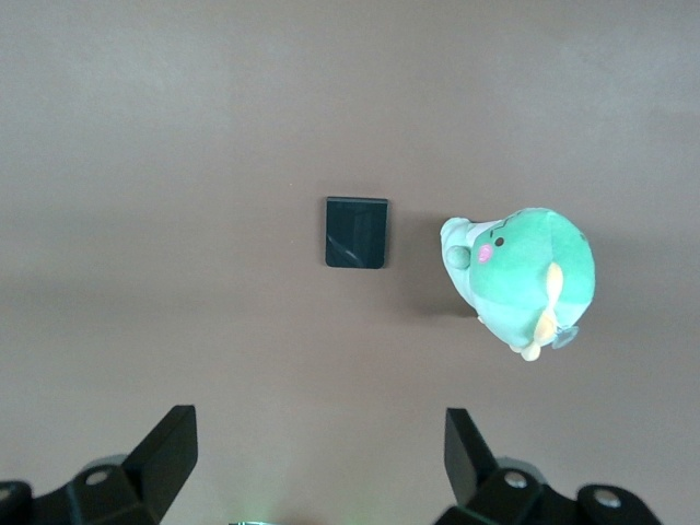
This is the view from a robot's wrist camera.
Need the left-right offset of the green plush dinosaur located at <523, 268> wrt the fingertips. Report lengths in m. Right by 0.152 meters.
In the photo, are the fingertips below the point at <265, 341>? Yes.
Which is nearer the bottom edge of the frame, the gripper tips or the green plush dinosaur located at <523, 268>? The gripper tips.
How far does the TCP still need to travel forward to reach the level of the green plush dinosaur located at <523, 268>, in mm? 185 millimeters.
